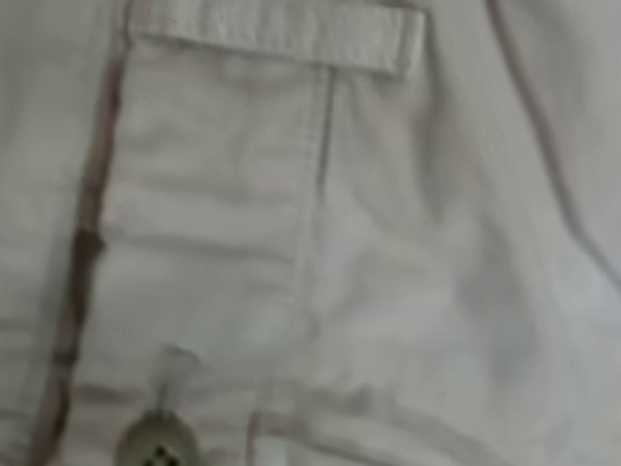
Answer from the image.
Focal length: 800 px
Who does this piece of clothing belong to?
The photo can't tell me that.

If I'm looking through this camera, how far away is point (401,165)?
Point (401,165) appears at a camera distance of 173 millimetres.

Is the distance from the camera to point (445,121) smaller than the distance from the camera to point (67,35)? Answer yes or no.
no

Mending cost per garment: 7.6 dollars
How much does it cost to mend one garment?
Mending one garment costs 7.6 dollars.

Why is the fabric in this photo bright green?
It isn't green; it's pale beige or off-white.

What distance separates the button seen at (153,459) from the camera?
The z-distance from the camera to the button seen at (153,459) is 161 millimetres.

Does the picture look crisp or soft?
Soft and rather blurry.

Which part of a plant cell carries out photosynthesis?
The chloroplast.

